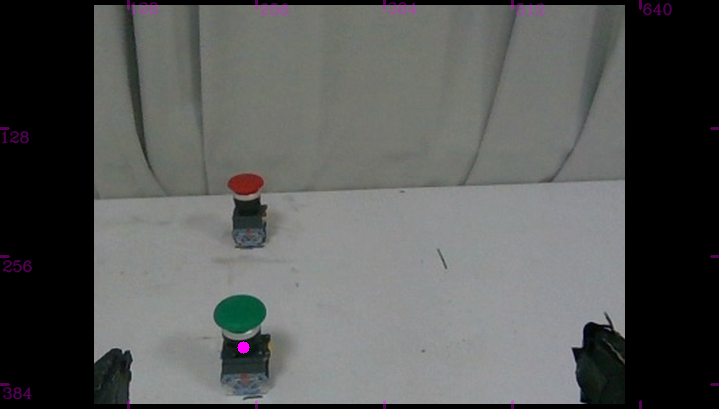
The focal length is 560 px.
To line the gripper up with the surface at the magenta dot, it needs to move 42mm left.
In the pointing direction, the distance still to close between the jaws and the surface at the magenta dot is 227mm.
